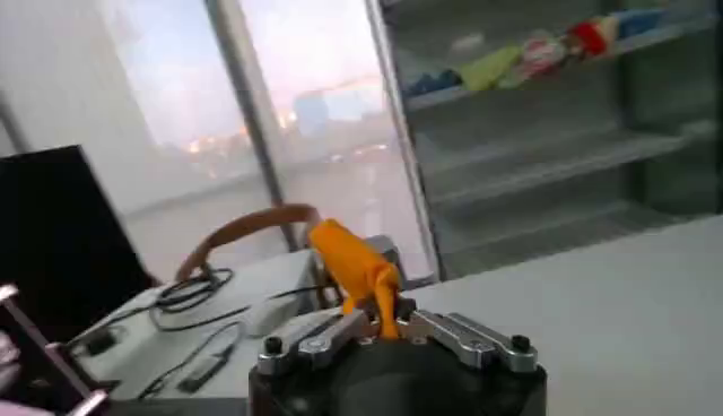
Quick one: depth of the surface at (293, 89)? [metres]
1.81 metres
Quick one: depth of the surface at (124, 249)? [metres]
0.76 metres
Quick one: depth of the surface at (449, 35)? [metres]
1.52 metres
